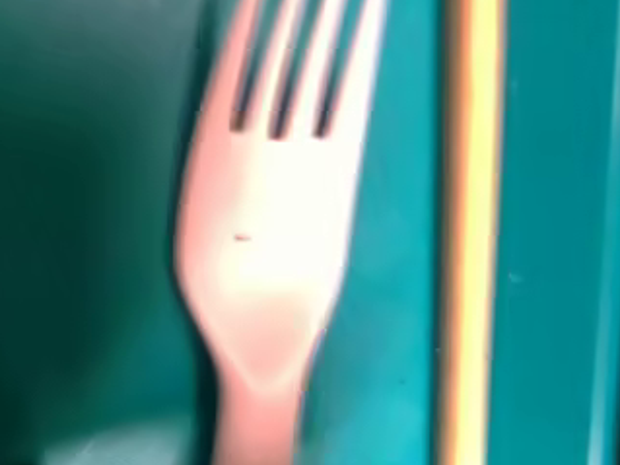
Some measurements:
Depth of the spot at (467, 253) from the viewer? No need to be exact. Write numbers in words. Four inches.
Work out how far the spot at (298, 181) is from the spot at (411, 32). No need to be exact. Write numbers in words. One inch.
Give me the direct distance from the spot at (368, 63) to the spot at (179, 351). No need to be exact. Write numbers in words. Two inches.
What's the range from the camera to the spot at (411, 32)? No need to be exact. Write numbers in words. Four inches.
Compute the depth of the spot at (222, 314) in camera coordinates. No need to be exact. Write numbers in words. Four inches.
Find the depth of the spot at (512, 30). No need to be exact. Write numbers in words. Four inches.
